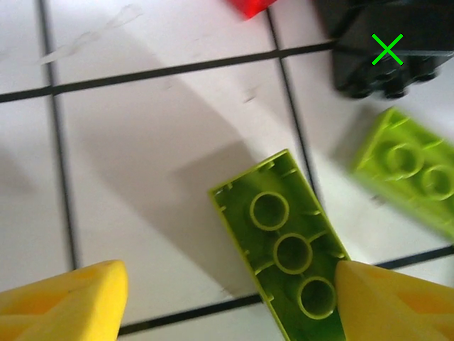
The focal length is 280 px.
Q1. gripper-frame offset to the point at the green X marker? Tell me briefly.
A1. 5.4 centimetres to the right, 6.8 centimetres up and 3.6 centimetres forward.

